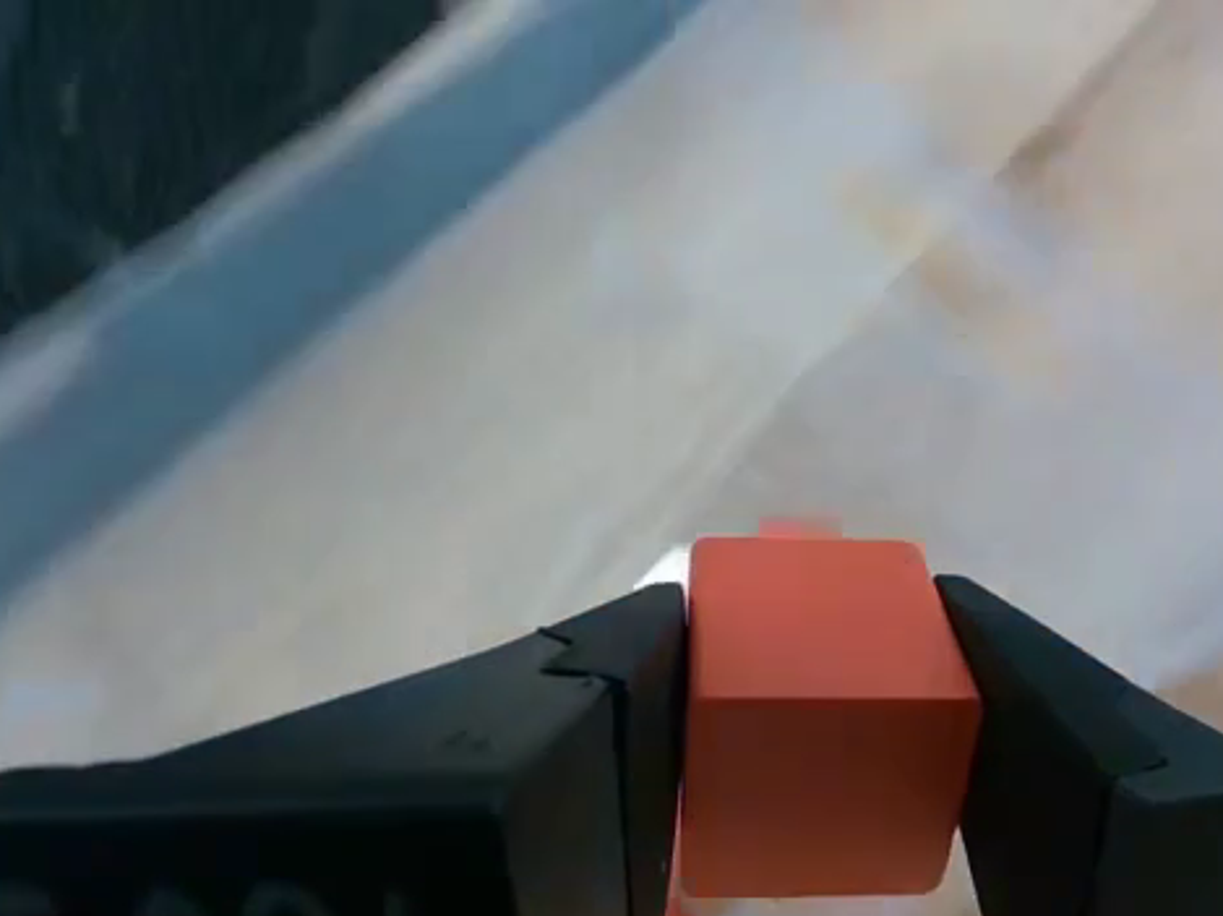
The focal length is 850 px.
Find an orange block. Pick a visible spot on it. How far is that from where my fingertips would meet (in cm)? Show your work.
Where the fingertips would meet: at (803, 625), depth ≈ 11.0 cm
Orange block: at (822, 711), depth ≈ 8.2 cm
Forward = object depth - fingertip depth = 8.2 - 11.0 = -2.8 cm
Right of the fingertips ≈ -0.1 cm
Down from the fingertips ≈ 0.4 cm
Straight-line distance = √(forward² + right² + down²) = √((-2.8)² + (-0.1)² + 0.4²) = 2.8 cm
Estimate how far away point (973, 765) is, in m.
0.085
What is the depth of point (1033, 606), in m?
0.202
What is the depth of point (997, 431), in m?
0.216
